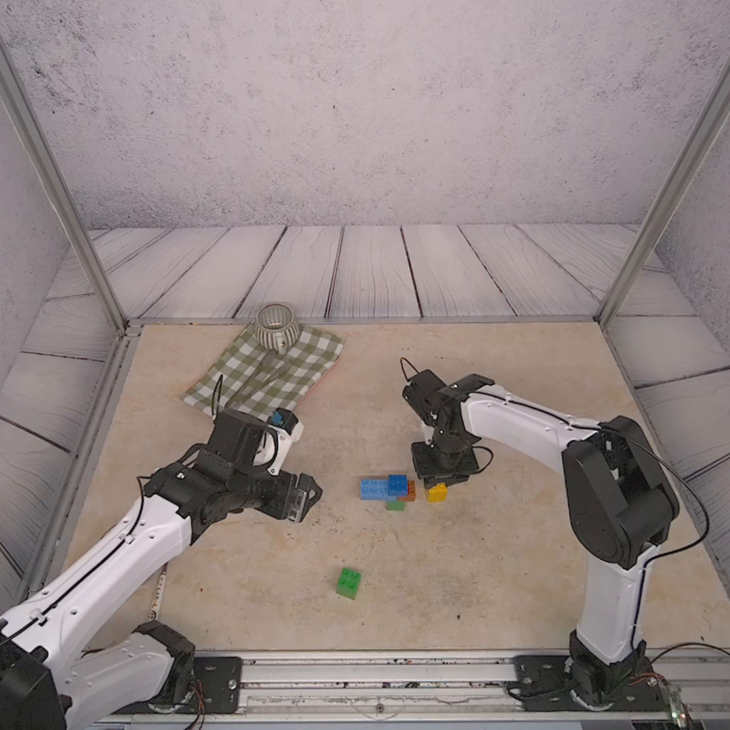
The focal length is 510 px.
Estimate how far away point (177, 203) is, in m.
1.038
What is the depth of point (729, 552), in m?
0.886
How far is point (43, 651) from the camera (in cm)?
41.1
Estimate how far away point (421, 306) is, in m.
1.249
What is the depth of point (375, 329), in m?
1.226
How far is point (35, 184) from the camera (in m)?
0.953
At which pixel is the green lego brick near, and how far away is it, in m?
(348, 582), 0.812 m
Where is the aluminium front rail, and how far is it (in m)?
(308, 691), 0.751 m
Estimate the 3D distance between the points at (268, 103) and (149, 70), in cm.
20.0
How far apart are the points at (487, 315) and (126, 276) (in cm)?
86.4
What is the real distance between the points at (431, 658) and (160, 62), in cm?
104.1
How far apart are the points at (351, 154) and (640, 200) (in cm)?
59.4
